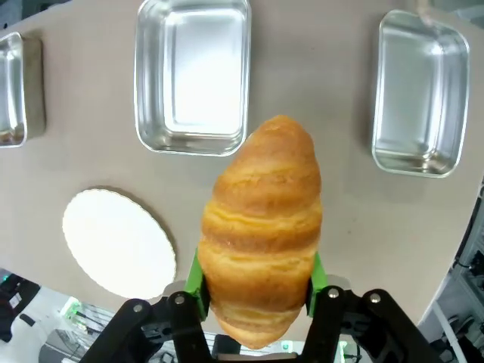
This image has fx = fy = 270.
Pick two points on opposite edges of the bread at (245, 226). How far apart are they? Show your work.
Real size ≈ 4.8 cm
Edge pixels: (203, 218), (317, 242)
Apparent size = √((317 - 203)² + (242 - 218)²) = 116 px
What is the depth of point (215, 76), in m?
0.312
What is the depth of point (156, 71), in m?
0.303
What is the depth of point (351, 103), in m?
0.301
